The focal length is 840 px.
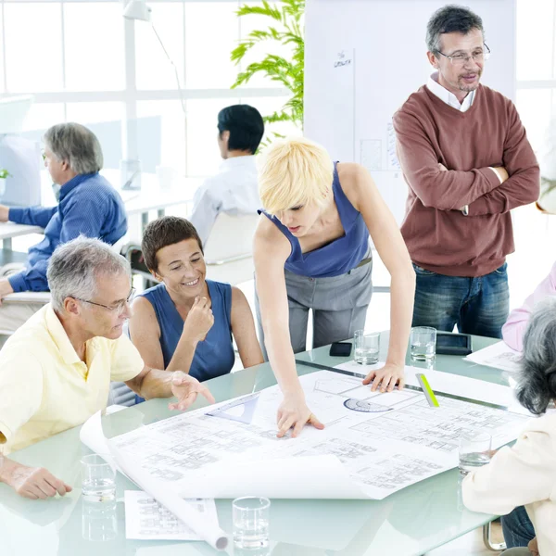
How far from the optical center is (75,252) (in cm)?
203

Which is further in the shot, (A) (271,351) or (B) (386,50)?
(B) (386,50)

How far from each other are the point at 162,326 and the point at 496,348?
3.28 feet

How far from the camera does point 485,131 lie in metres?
2.78

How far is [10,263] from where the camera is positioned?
436cm

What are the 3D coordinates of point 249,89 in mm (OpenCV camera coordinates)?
(-234, -1561, 6949)

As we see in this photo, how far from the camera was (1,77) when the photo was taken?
6477mm

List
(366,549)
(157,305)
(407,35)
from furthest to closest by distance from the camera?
(407,35)
(157,305)
(366,549)

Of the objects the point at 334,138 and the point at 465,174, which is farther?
the point at 334,138

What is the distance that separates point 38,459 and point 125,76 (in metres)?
5.35

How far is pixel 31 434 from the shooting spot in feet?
6.45

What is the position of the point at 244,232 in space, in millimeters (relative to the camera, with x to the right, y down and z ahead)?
(-173, -234, 4289)

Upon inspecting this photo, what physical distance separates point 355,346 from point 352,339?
250 mm

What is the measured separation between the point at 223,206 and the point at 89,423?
235cm

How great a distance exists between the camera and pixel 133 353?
2.25 m

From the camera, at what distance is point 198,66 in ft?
23.6

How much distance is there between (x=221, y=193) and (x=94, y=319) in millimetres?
2122

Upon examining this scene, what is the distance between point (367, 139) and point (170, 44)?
3132 millimetres

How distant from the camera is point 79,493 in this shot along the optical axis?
158 cm

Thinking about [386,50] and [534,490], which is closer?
[534,490]

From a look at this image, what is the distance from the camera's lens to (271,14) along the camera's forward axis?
18.7 ft

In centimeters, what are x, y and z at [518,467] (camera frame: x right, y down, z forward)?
(42, 33, 147)

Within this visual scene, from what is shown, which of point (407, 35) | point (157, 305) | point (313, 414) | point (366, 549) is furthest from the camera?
point (407, 35)
